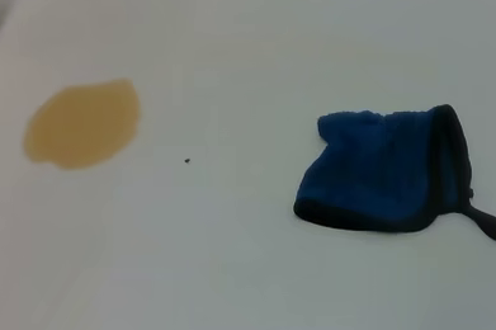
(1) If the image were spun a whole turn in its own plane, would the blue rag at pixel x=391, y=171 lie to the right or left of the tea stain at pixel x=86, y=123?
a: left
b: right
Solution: b
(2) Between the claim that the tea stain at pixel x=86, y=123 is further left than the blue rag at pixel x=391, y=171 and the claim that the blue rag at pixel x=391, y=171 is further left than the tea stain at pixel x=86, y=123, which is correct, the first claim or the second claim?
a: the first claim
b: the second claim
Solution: a
